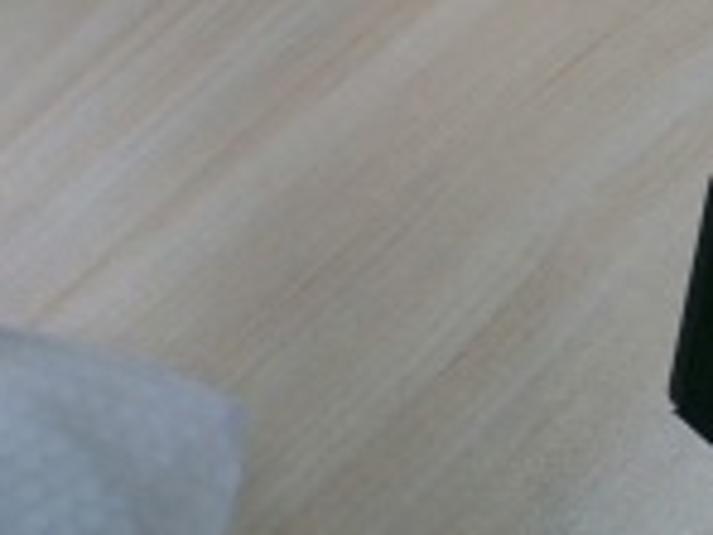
- the spot at pixel (156,89) observed depth: 6.8 inches
- distance the spot at pixel (185,74) to the spot at pixel (156,89): 0.2 inches
- the spot at pixel (532,277) depth estimate: 6.5 inches
- the spot at pixel (122,84) depth (from camera): 6.8 inches
- depth to the spot at pixel (175,257): 6.3 inches
- distance camera to the spot at pixel (185,74): 6.9 inches
- the spot at pixel (2,171) camera range: 6.5 inches
- the spot at pixel (281,248) distance to camera: 6.5 inches
